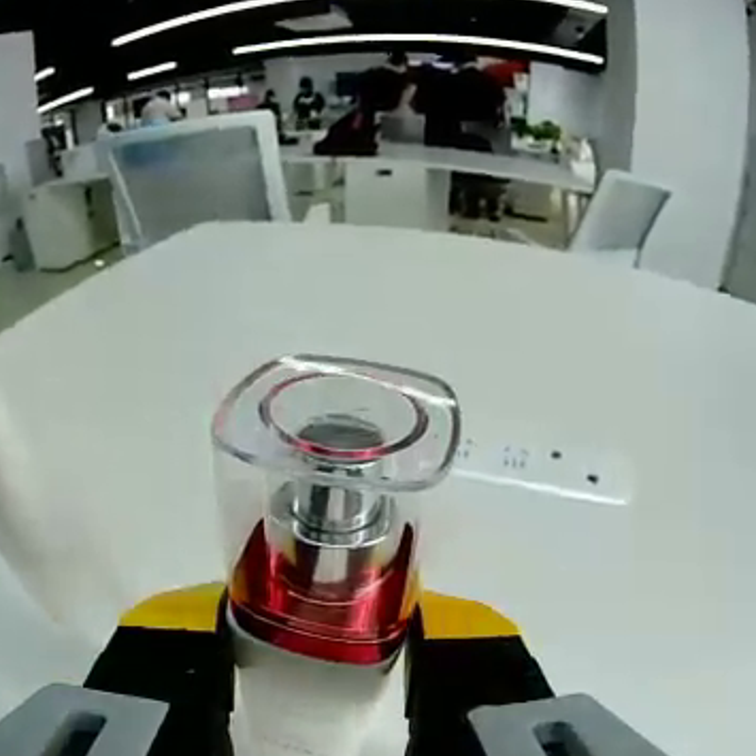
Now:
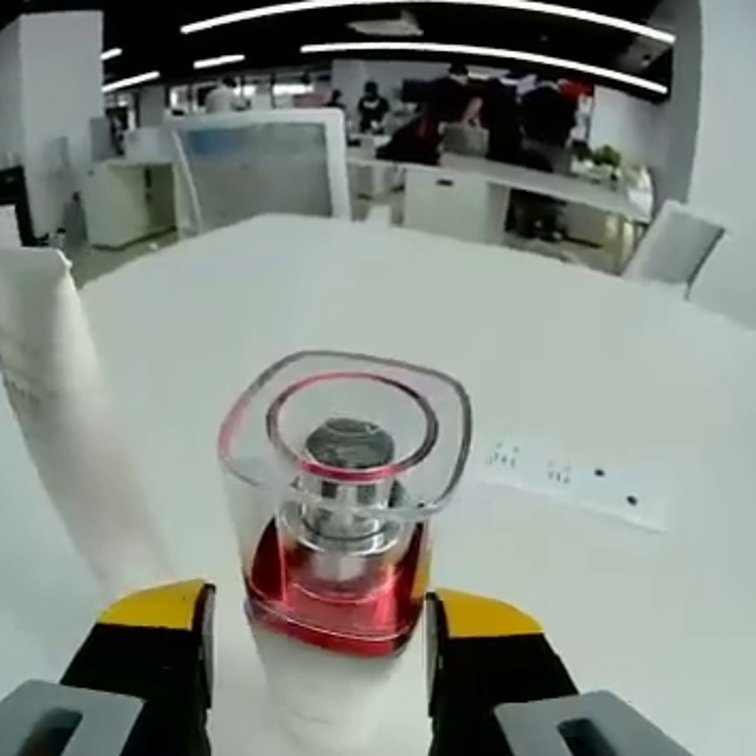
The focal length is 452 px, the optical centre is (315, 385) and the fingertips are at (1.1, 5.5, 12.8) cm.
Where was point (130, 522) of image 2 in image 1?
[78, 566]
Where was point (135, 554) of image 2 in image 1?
[87, 596]
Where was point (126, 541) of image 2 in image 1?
[76, 585]
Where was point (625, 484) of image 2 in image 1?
[584, 463]
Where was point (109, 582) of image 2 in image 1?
[66, 624]
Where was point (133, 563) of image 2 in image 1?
[86, 604]
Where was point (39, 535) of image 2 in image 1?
[1, 577]
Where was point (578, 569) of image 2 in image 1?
[542, 555]
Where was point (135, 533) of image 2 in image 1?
[84, 576]
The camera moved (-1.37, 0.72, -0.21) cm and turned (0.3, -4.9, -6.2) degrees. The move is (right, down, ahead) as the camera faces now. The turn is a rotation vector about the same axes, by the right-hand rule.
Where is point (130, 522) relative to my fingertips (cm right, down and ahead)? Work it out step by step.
Match in image 1: (78, 566)
Lens distortion: too large to triangulate
Depth ≈ 13.4 cm
Right of the camera ≈ -6.0 cm
Down from the camera ≈ 4.5 cm
Offset = (right, down, depth) - fingertips = (-6.0, 4.5, 13.4) - (1.1, 5.5, 12.8) = (-7.1, -1.0, 0.6) cm
Between the fingers? no
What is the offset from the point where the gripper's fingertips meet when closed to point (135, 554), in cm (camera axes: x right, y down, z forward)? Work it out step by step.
Match in image 1: (87, 596)
Lens distortion: too large to triangulate
Depth ≈ 14.1 cm
Right of the camera ≈ -6.3 cm
Down from the camera ≈ 5.9 cm
Offset = (right, down, depth) - fingertips = (-6.3, 5.9, 14.1) - (1.1, 5.5, 12.8) = (-7.4, 0.4, 1.3) cm
Between the fingers? no
